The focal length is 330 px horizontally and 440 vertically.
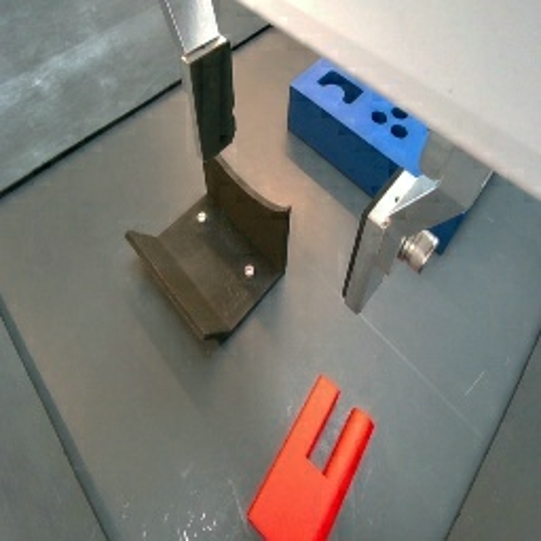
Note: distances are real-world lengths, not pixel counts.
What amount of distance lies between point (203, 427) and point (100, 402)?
93 millimetres

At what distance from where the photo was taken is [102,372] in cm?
29.7

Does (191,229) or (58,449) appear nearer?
(58,449)

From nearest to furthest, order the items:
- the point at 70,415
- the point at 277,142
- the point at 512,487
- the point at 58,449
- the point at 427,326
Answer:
the point at 512,487 < the point at 58,449 < the point at 70,415 < the point at 427,326 < the point at 277,142

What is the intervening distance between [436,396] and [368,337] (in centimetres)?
6.8

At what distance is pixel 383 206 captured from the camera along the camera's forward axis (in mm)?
108

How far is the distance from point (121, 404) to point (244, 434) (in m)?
0.11

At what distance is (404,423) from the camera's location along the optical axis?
0.28m

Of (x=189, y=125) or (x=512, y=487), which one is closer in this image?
(x=512, y=487)

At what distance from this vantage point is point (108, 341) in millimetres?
310

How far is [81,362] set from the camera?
0.985ft

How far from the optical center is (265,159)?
0.42 m

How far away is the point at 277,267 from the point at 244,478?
0.495ft

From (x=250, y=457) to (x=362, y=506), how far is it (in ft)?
0.30

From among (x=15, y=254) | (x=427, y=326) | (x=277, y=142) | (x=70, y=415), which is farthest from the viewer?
(x=277, y=142)

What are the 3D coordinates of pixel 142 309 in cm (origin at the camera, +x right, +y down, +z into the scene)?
(-12.0, 2.9, 32.5)

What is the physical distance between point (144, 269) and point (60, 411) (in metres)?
0.12

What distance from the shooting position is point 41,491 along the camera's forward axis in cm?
23.0

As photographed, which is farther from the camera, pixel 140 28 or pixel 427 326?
pixel 140 28

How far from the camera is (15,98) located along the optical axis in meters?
0.39

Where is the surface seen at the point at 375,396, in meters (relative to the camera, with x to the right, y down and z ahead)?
(0.097, 0.083, 0.289)

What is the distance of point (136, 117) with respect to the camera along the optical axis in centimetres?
45.4

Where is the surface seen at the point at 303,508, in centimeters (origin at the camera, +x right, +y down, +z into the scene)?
(2.8, 12.7, 23.4)
